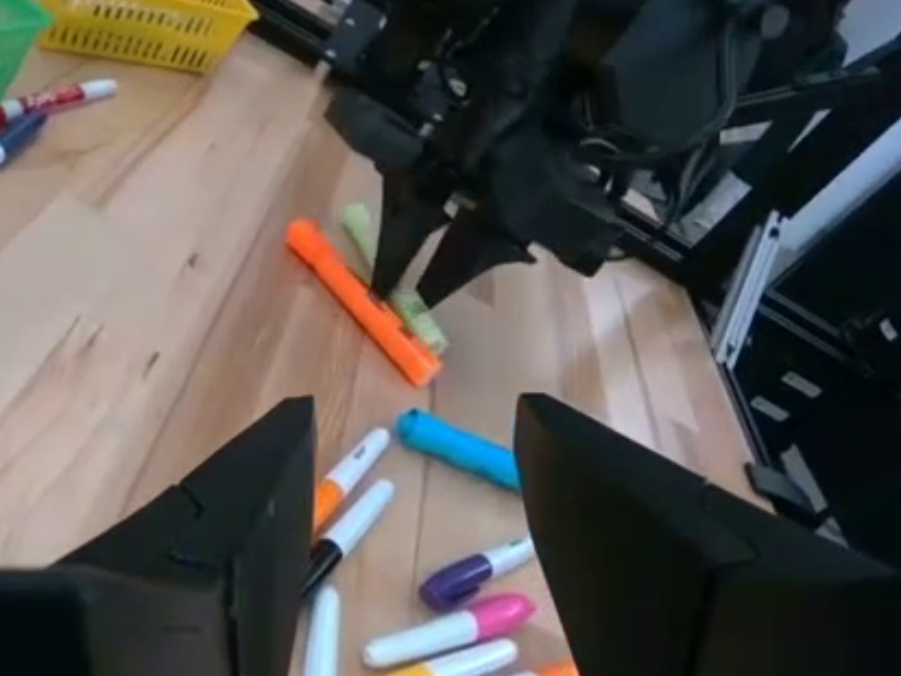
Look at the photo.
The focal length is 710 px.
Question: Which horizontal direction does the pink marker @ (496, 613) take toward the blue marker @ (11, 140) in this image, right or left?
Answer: left

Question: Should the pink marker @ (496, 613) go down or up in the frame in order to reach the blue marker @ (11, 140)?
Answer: up

